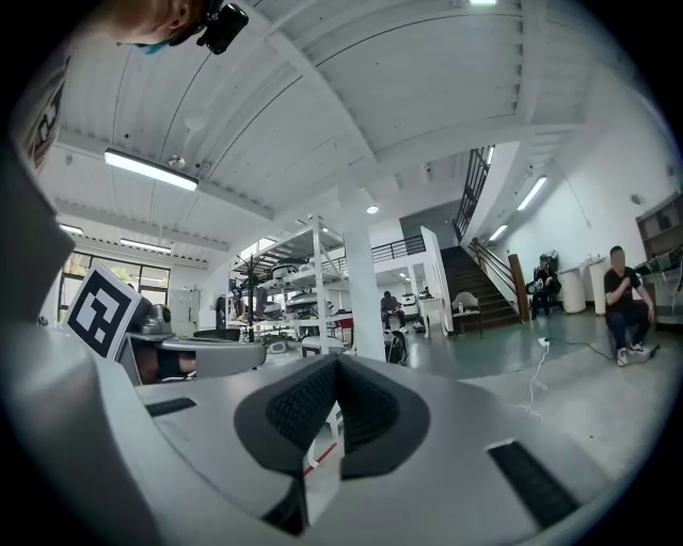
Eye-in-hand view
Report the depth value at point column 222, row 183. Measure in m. ~1.67 m
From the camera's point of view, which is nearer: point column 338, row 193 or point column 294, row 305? Point column 294, row 305
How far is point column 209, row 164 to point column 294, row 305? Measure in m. ~1.87 m
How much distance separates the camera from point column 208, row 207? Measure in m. ~2.03 m
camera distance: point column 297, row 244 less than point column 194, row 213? Yes
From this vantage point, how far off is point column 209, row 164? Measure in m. ~1.33 m
